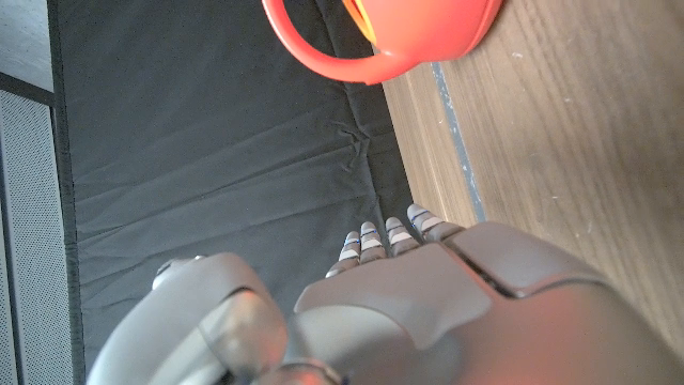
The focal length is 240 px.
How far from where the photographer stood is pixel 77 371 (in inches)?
22.22

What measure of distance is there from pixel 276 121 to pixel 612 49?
21.43 inches

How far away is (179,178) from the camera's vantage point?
58.9 centimetres

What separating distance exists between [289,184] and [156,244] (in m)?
0.358

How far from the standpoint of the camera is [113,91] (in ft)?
2.153

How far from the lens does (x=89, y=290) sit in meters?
0.593

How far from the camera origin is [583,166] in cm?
12.1

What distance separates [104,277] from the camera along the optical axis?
0.591 m

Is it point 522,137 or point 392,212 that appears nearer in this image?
point 522,137

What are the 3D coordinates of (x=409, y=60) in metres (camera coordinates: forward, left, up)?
(0.164, -0.051, 0.088)

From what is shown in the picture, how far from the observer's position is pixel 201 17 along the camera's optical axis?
634mm

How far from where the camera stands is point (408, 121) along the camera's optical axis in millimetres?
400

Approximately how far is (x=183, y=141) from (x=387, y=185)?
20.25 inches

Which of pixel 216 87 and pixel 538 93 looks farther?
pixel 216 87

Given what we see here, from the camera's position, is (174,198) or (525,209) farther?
(174,198)

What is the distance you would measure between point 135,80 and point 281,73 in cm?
42.2

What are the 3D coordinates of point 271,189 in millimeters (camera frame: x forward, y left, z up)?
(547, 149, 19)

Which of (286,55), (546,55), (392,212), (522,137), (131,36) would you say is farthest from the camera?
(131,36)

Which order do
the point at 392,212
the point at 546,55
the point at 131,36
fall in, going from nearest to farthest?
the point at 546,55
the point at 392,212
the point at 131,36

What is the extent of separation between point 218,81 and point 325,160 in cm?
34.2

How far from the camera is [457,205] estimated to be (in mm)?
291

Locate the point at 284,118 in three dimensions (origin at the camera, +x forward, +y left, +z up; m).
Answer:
(0.562, 0.122, 0.175)

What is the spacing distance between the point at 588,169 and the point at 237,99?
632mm
